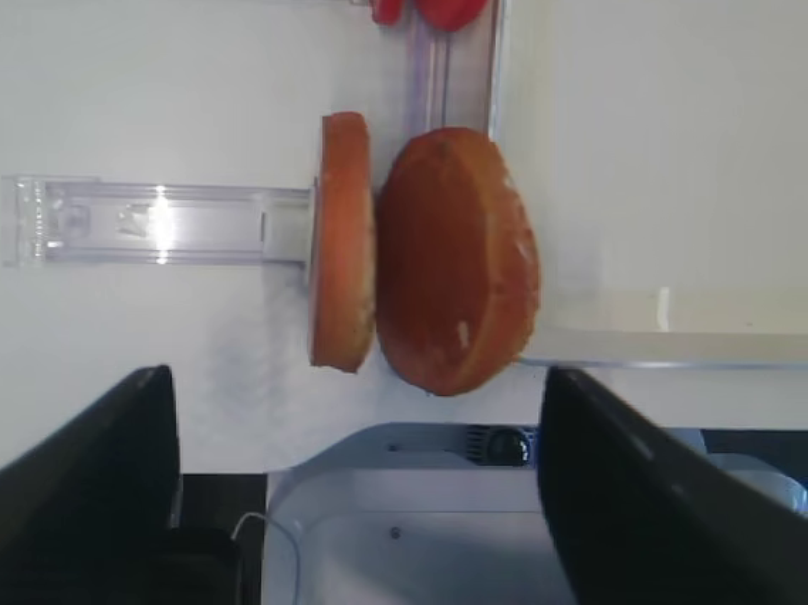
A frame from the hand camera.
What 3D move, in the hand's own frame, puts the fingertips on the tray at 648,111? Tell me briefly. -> I'd say 0.132 m right, 0.007 m up and 0.207 m forward.
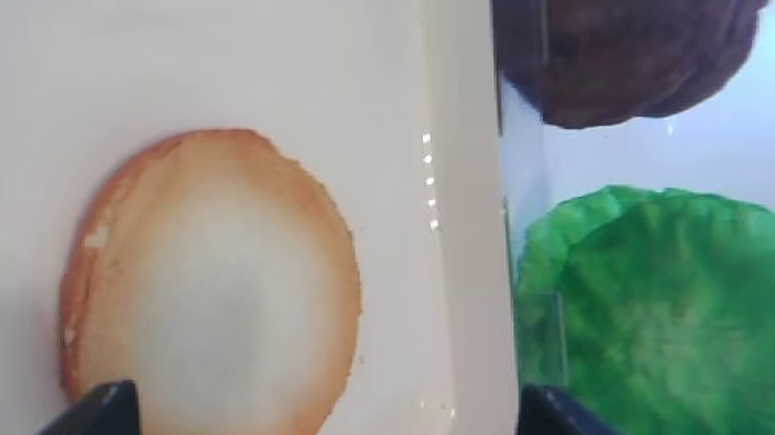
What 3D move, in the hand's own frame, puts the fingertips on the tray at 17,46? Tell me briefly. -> I'd say 0.072 m left, 0.048 m up and 0.080 m forward.
